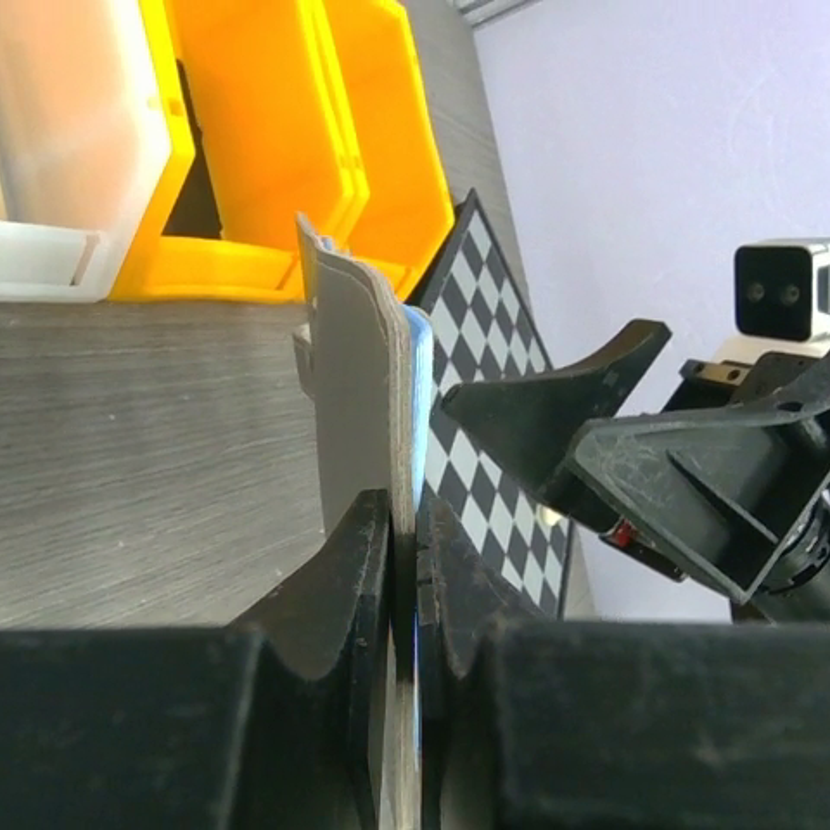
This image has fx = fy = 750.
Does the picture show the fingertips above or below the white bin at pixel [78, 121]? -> below
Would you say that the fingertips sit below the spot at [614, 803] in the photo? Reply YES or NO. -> NO
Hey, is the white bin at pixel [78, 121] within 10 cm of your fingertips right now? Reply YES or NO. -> NO
